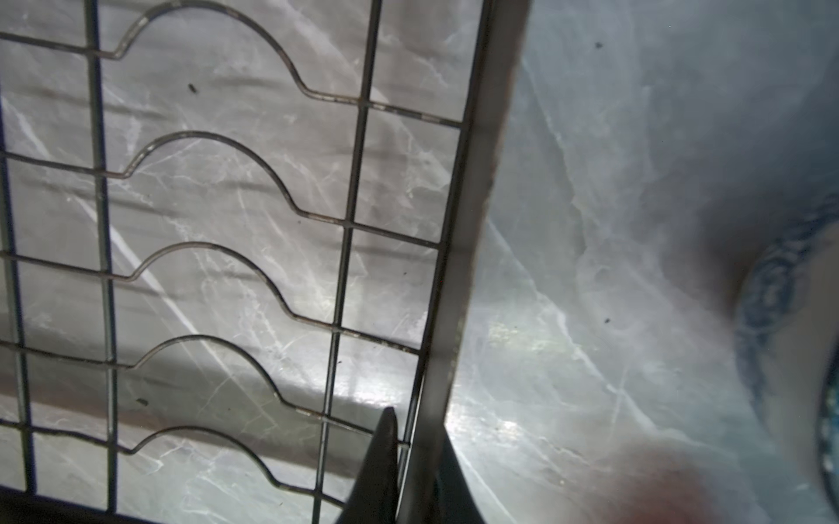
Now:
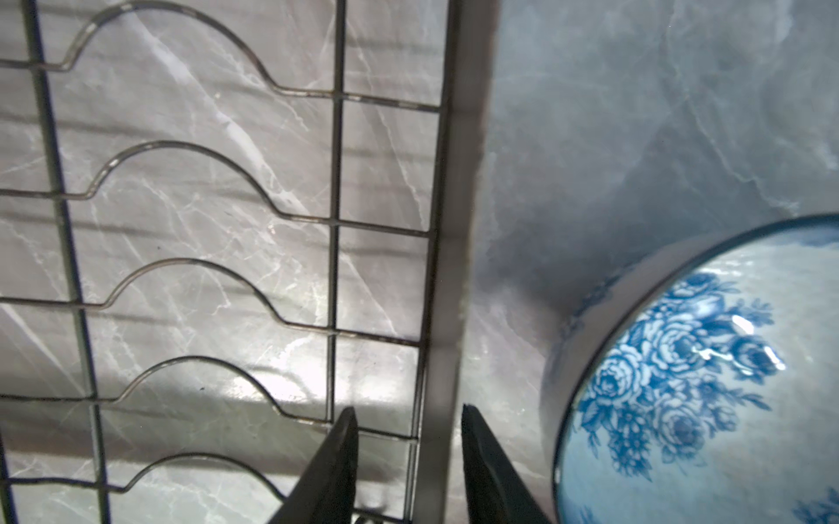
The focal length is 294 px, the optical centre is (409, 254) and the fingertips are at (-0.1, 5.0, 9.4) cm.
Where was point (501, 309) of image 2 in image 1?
[655, 259]
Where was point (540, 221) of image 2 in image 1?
[702, 157]
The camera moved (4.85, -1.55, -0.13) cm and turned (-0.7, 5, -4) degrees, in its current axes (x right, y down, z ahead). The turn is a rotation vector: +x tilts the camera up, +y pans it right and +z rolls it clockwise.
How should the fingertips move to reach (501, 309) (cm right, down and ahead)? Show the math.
Same point in image 1: (655, 259)
Lens distortion: small
Corrected for the turn = (655, 259) rotated by (0.7, -5, 4) degrees = (613, 270)
Parallax in x = 613 − 501 = 112 px
Pixels from centre = 613 − 409 = 204 px
Depth = (focal length × move right − pixels from centre × move ahead) ÷ parallax = (294 × 4.85 − 204 × (-0.13)) ÷ 112 = (1425.9 − (-26.52)) ÷ 112 = 1452.42 ÷ 112 = 13.0 cm
Right of the camera = (x − centre x) × depth ÷ focal length = (501 − 409) × 13.0 ÷ 294 = 4.1 cm
Down from the camera = (y − centre y) × depth ÷ focal length = (309 − 254) × 13.0 ÷ 294 = 2.4 cm
Offset = (right, down, depth) − fingertips = (4.1, 2.4, 13.0) − (-0.1, 5.0, 9.4) = (4.2, -2.6, 3.6) cm
Would the fingertips close on that exact spot? no
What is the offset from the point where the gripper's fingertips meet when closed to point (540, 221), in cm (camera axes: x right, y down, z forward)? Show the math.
Same point in image 1: (702, 157)
Lens distortion: small
Corrected for the turn = (702, 157) rotated by (0.7, -5, 4) degrees = (661, 179)
Parallax in x = 661 − 540 = 121 px
Pixels from centre = 661 − 409 = 252 px
Depth = (focal length × move right − pixels from centre × move ahead) ÷ parallax = (294 × 4.85 − 252 × (-0.13)) ÷ 121 = (1425.9 − (-32.76)) ÷ 121 = 1458.66 ÷ 121 = 12.1 cm
Right of the camera = (x − centre x) × depth ÷ focal length = (540 − 409) × 12.1 ÷ 294 = 5.4 cm
Down from the camera = (y − centre y) × depth ÷ focal length = (221 − 254) × 12.1 ÷ 294 = -1.4 cm
Offset = (right, down, depth) − fingertips = (5.4, -1.4, 12.1) − (-0.1, 5.0, 9.4) = (5.5, -6.4, 2.7) cm
Would the fingertips close on that exact spot? no
